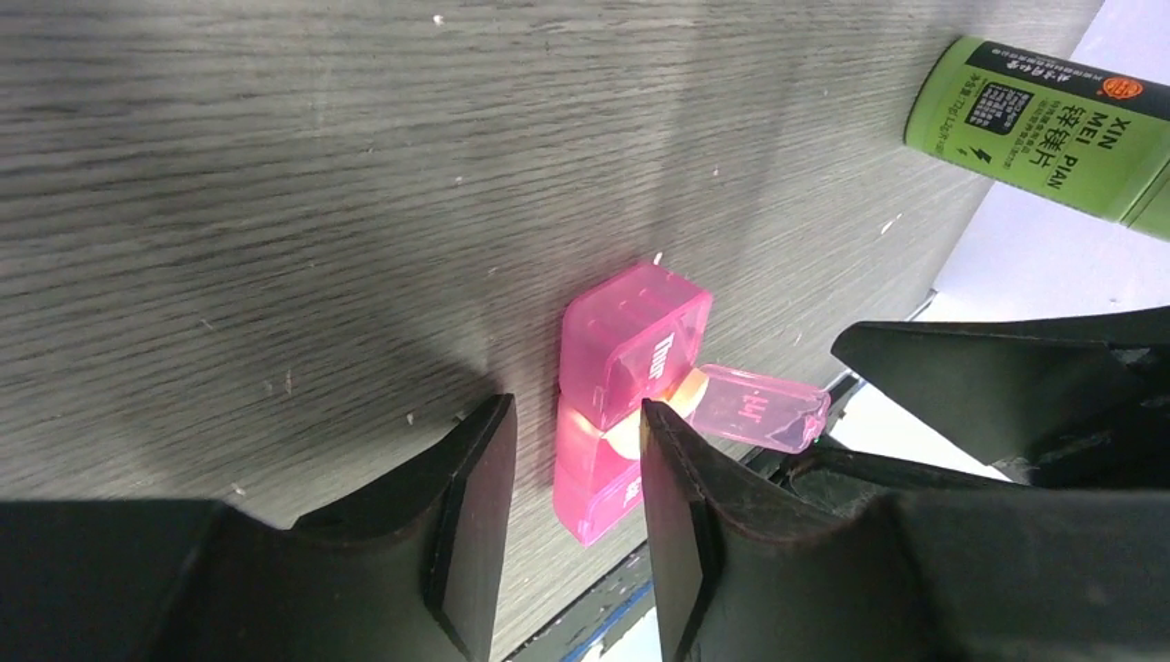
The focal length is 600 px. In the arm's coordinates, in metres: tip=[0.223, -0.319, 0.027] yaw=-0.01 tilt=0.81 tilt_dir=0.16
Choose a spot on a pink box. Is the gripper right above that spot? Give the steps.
Pink box: pixel (635, 320)
Where the gripper would land: (572, 405)
Gap right in the image: about 0.016 m
Gap up in the image: about 0.023 m
Image right, in the arm's axes = (cos(yaw), sin(yaw)) = (cos(-0.01), sin(-0.01)) = (1.000, -0.010)
Image up, in the arm's axes = (-sin(yaw), cos(yaw)) = (0.010, 1.000)
Move = gap right * image right + gap up * image up = 0.016 * (1.000, -0.010) + 0.023 * (0.010, 1.000) = (0.016, 0.023) m
New position = tip + move = (0.223, -0.319) + (0.016, 0.023) = (0.239, -0.296) m
Distance to move = sqrt(0.016^2 + 0.023^2) = 0.028 m
Lined up (within 0.02 m)? 0.028 >= 0.02, so no
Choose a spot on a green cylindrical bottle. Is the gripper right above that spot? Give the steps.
Green cylindrical bottle: pixel (1046, 123)
Where the gripper would land: (572, 405)
Gap right in the image: about 0.213 m
Gap up in the image: about 0.022 m
Image right, in the arm's axes = (cos(yaw), sin(yaw)) = (cos(-0.01), sin(-0.01)) = (1.000, -0.010)
Image up, in the arm's axes = (-sin(yaw), cos(yaw)) = (0.010, 1.000)
Move = gap right * image right + gap up * image up = 0.213 * (1.000, -0.010) + 0.022 * (0.010, 1.000) = (0.213, 0.020) m
New position = tip + move = (0.223, -0.319) + (0.213, 0.020) = (0.436, -0.299) m
Distance to move = sqrt(0.213^2 + 0.020^2) = 0.214 m
Lined up (within 0.02 m)? 0.214 >= 0.02, so no
